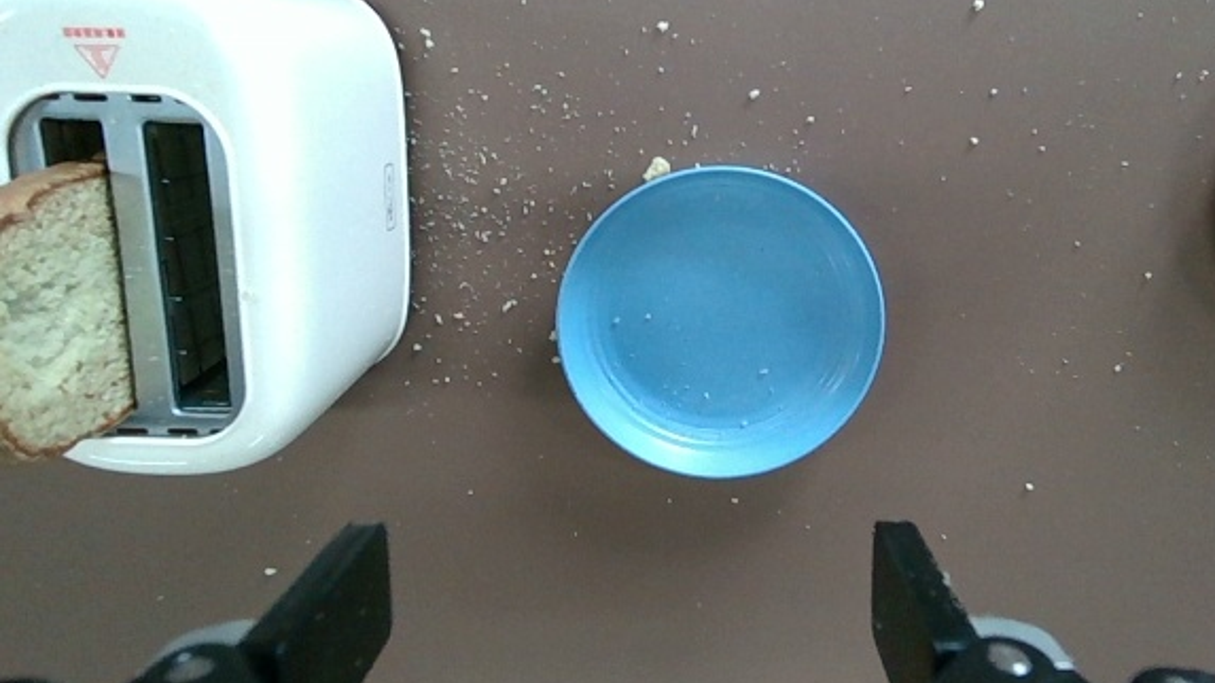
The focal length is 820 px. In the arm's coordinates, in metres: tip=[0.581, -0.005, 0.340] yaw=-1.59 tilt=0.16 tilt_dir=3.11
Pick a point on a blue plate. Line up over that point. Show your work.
Blue plate: pixel (724, 310)
Going straight down, the gripper lands at: (668, 200)
Gap right in the picture ≈ 0.032 m
Gap up in the picture ≈ -0.073 m
Picture right, in the arm's axes = (cos(yaw), sin(yaw)) = (cos(-1.59), sin(-1.59)) = (-0.019, -1.000)
Picture up, in the arm's axes = (-sin(yaw), cos(yaw)) = (1.000, -0.019)
Move = gap right · picture right + gap up · picture up = 0.032 · (-0.019, -1.000) + (-0.073) · (1.000, -0.019) = (-0.074, -0.031) m
Goal = tip + move = (0.581, -0.005) + (-0.074, -0.031) = (0.507, -0.036) m
Length of the move = √((-0.074)² + (-0.031)²) = 0.080 m
Lined up already (within 0.02 m)? 0.080 ≥ 0.02, so no
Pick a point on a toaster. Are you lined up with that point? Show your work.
Toaster: pixel (238, 94)
Going straight down, the gripper lands at: (668, 200)
Gap right in the picture ≈ -0.168 m
Gap up in the picture ≈ 0.076 m
Picture right, in the arm's axes = (cos(yaw), sin(yaw)) = (cos(-1.59), sin(-1.59)) = (-0.019, -1.000)
Picture up, in the arm's axes = (-sin(yaw), cos(yaw)) = (1.000, -0.019)
Move = gap right · picture right + gap up · picture up = -0.168 · (-0.019, -1.000) + 0.076 · (1.000, -0.019) = (0.079, 0.167) m
Goal = tip + move = (0.581, -0.005) + (0.079, 0.167) = (0.660, 0.162) m
Length of the move = √(0.079² + 0.167²) = 0.185 m
Lined up (within 0.02 m)? 0.185 ≥ 0.02, so no
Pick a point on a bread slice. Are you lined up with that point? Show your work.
Bread slice: pixel (64, 321)
Going straight down, the gripper lands at: (668, 200)
Gap right in the picture ≈ -0.237 m
Gap up in the picture ≈ -0.010 m
Picture right, in the arm's axes = (cos(yaw), sin(yaw)) = (cos(-1.59), sin(-1.59)) = (-0.019, -1.000)
Picture up, in the arm's axes = (-sin(yaw), cos(yaw)) = (1.000, -0.019)
Move = gap right · picture right + gap up · picture up = -0.237 · (-0.019, -1.000) + (-0.010) · (1.000, -0.019) = (-0.005, 0.237) m
Goal = tip + move = (0.581, -0.005) + (-0.005, 0.237) = (0.576, 0.232) m
Length of the move = √((-0.005)² + 0.237²) = 0.237 m
Lined up (within 0.02 m)? 0.237 ≥ 0.02, so no
